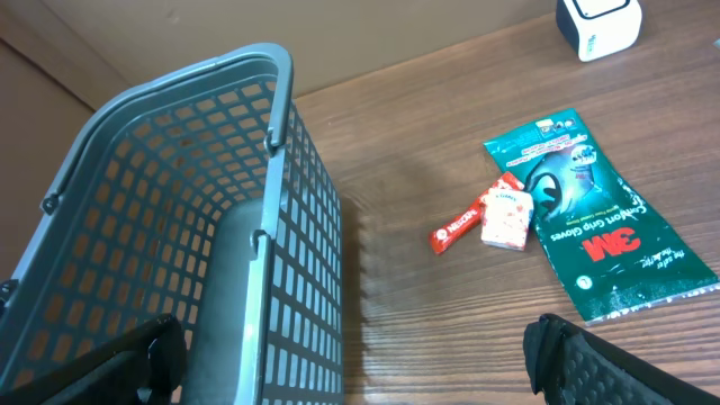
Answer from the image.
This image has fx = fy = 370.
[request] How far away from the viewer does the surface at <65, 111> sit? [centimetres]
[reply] 61.5 cm.
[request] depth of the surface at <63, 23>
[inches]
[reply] Somewhere near 25.3 in.
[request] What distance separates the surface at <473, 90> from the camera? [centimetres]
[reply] Roughly 64.5 cm from the viewpoint.
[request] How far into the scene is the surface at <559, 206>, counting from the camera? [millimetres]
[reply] 480 mm.
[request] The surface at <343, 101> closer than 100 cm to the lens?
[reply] Yes
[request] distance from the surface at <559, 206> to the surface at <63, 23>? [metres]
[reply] Just about 0.871 m.
